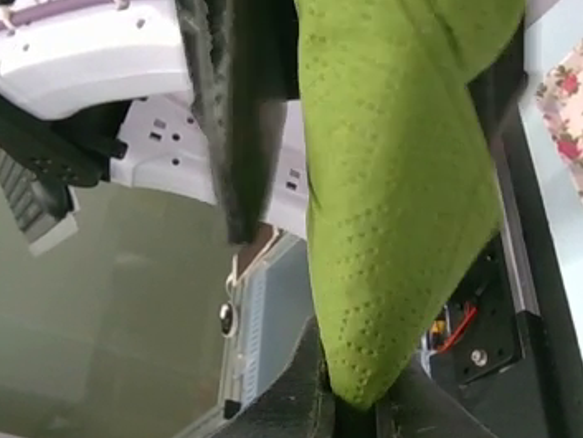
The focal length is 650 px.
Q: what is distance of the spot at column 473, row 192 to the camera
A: Maybe 0.097 meters.
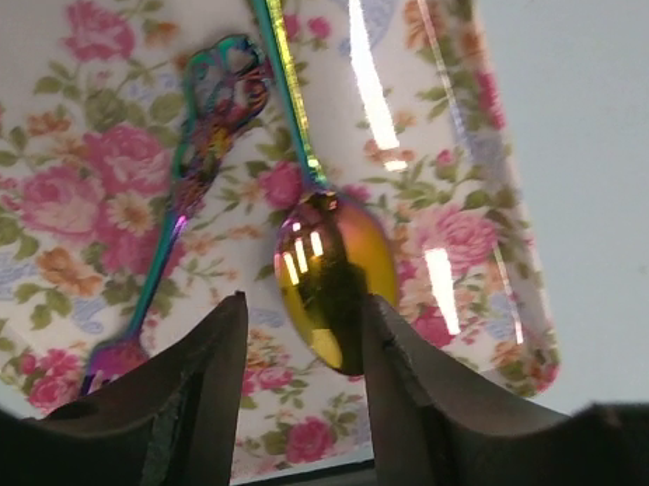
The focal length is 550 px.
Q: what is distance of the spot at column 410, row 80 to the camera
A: Maybe 0.168 meters.
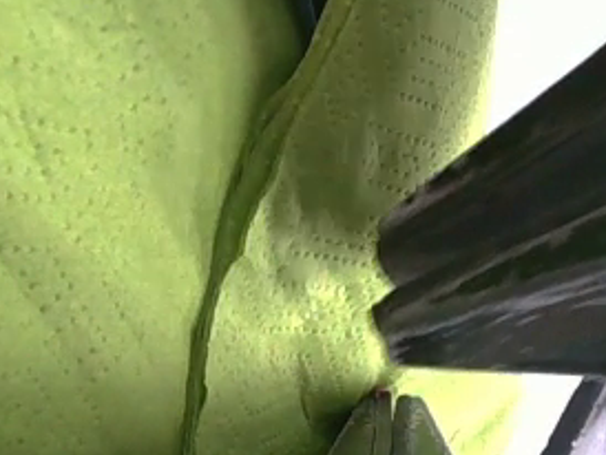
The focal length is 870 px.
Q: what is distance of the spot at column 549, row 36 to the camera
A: Maybe 0.171 meters.
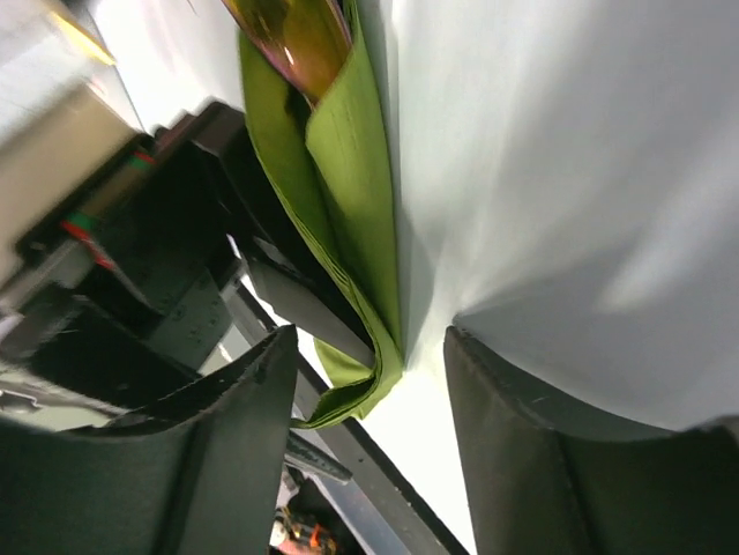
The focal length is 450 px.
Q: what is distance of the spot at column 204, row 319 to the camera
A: Maybe 0.184 meters.
